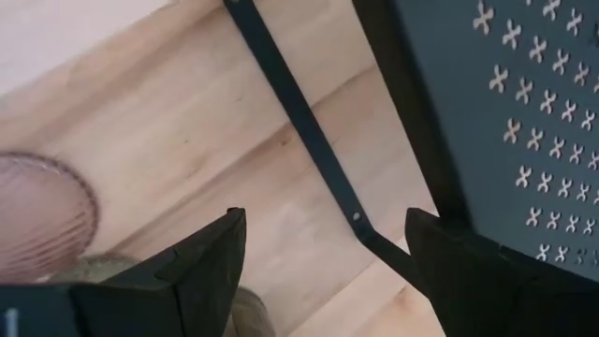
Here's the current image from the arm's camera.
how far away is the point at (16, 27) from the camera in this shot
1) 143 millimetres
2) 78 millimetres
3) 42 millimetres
1)
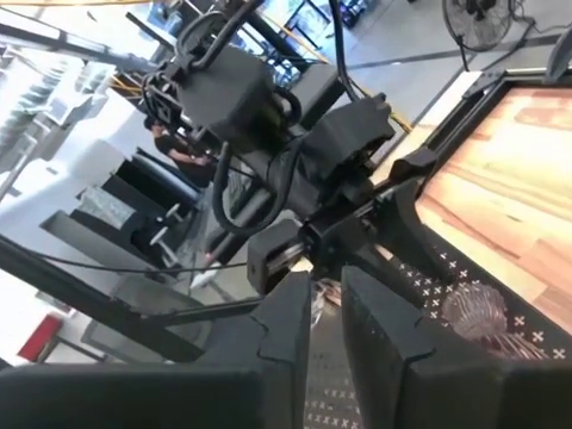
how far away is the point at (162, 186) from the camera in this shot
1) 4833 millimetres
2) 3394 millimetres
1)
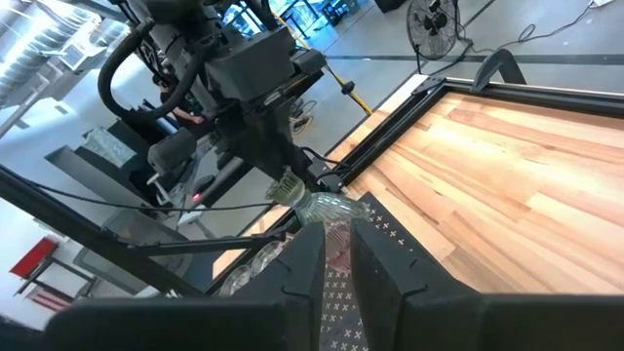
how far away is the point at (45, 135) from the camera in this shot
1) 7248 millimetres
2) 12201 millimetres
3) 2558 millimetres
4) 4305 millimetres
4)
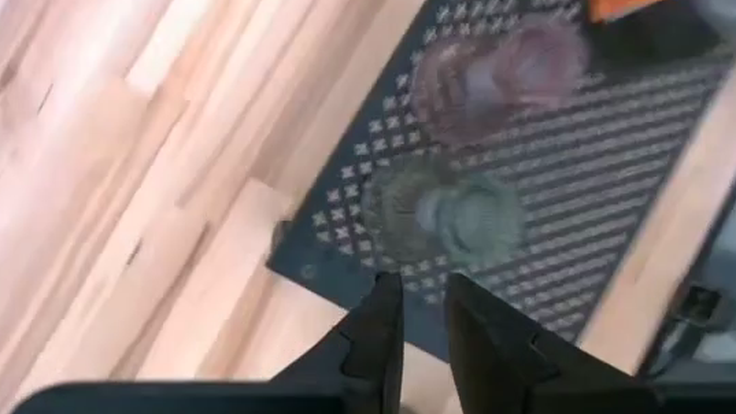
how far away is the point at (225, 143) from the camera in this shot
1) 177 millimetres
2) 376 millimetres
2)
